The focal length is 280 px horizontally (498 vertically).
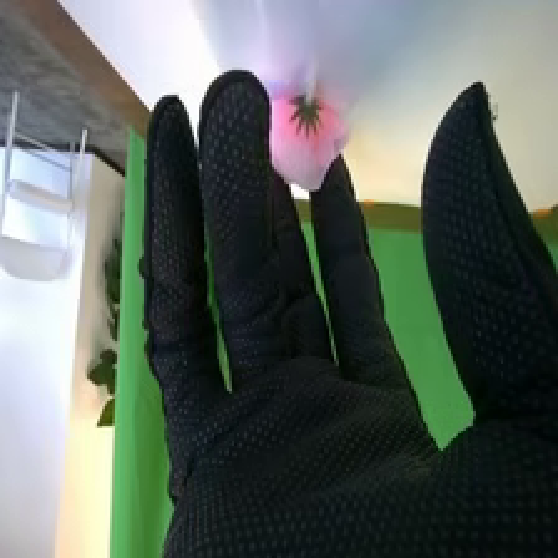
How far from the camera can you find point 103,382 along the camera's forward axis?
2.726 m

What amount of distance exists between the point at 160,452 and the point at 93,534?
276.7 cm

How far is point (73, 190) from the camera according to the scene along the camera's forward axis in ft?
8.241

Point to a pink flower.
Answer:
(300, 153)

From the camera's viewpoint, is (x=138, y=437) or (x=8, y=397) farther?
(x=8, y=397)

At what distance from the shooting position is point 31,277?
2395 millimetres

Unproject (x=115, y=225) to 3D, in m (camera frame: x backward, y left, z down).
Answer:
(-2.839, 1.685, -0.292)

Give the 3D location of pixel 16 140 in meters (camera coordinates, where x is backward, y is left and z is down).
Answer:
(-2.402, 2.282, -0.656)

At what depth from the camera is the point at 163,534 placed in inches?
30.24

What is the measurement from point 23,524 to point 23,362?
0.776 meters

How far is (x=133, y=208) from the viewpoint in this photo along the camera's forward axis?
740 mm

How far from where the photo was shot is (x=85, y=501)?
8.687ft

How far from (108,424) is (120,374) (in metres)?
2.500

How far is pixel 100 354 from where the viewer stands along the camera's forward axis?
272.4 centimetres

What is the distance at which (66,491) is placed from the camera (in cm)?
246.0

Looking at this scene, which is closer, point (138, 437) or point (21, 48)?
point (138, 437)

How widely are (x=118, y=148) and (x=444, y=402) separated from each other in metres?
2.657

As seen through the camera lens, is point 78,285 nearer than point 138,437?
No
